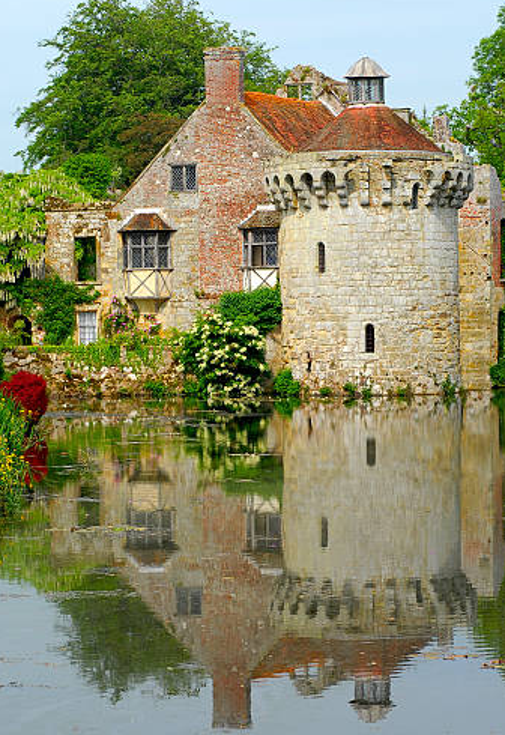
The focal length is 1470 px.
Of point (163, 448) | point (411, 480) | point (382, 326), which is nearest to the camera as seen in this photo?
point (411, 480)

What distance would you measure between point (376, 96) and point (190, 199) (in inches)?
297

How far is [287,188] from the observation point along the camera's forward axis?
132ft

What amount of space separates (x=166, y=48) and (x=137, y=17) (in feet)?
9.55

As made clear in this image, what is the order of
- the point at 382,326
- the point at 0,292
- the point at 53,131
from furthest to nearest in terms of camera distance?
the point at 53,131 → the point at 0,292 → the point at 382,326

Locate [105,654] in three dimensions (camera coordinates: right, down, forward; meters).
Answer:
(-1.18, 2.32, 11.85)

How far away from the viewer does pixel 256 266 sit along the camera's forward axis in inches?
1759

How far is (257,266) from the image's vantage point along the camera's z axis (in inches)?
1758

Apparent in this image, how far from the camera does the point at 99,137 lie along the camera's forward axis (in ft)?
214

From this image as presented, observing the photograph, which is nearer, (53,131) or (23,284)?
(23,284)

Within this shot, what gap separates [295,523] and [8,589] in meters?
4.75

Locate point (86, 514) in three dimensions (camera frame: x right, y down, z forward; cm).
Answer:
(-218, 194, 1933)

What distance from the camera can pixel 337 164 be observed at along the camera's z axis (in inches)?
1541

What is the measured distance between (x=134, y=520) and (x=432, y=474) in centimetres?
592

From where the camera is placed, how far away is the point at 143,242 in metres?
46.6

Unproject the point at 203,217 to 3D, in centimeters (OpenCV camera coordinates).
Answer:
(-152, -469, 4591)

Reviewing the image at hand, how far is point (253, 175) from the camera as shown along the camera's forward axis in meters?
45.2

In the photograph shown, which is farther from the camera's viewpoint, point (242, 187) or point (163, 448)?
point (242, 187)

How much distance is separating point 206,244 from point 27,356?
6.54 m

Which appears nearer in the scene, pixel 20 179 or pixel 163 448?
pixel 163 448

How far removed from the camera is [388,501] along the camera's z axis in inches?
788

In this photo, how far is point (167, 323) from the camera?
153 ft

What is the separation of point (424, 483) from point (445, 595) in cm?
790
